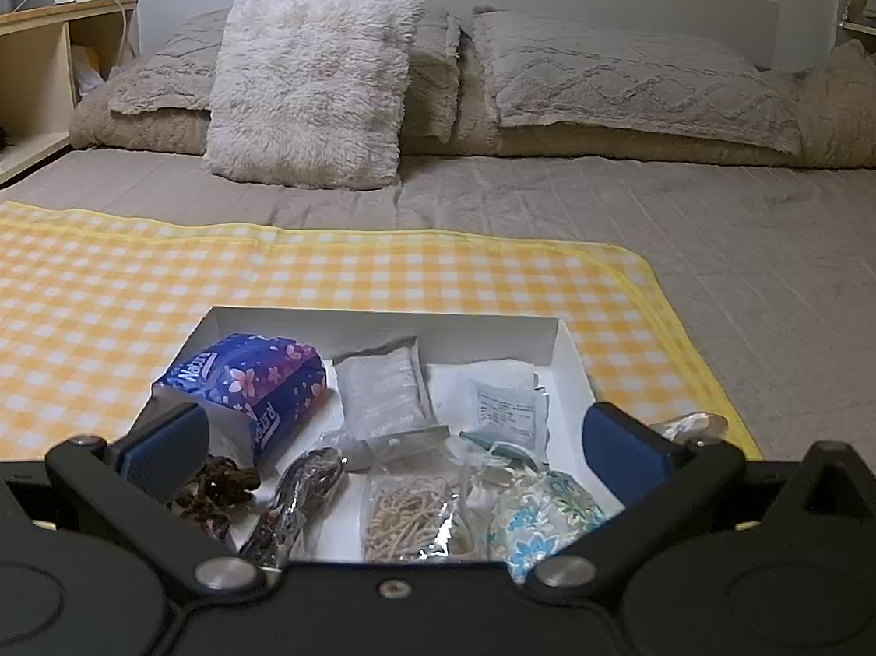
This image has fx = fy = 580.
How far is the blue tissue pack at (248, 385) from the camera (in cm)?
42.8
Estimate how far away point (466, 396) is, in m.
0.465
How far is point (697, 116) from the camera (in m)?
1.029
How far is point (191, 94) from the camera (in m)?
1.026
